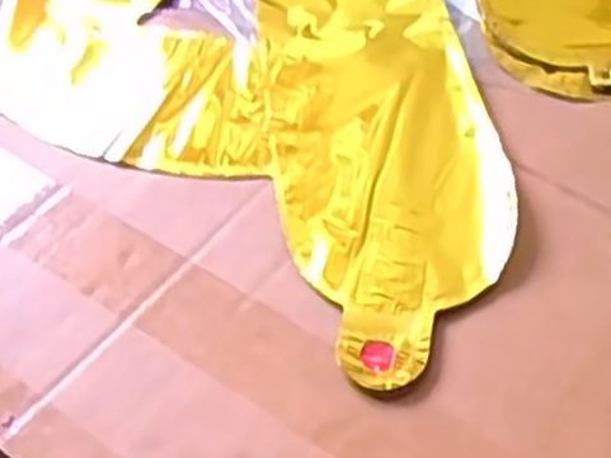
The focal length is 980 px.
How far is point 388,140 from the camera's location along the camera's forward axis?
49.6 centimetres

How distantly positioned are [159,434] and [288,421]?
54 mm

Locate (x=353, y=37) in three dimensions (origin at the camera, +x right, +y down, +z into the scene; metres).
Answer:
(0.027, -0.103, 0.551)

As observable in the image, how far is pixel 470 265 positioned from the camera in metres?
0.429

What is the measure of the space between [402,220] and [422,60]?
0.357ft

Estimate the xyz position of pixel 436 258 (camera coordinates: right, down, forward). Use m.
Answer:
(0.058, 0.013, 0.439)

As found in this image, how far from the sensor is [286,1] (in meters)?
0.578

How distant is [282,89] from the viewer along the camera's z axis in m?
0.533

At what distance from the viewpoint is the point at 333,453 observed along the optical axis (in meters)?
0.387

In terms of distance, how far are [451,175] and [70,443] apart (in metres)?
0.213

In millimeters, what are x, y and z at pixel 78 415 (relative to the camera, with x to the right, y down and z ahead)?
(-97, 79, 416)

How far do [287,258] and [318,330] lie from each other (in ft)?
0.144

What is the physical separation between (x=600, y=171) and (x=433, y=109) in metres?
0.089

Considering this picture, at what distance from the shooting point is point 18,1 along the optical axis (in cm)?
62.9

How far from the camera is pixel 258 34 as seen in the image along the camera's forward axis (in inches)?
22.21

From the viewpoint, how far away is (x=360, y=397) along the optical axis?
400mm

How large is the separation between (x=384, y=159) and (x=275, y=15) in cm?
13.1

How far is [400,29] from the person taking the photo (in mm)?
548
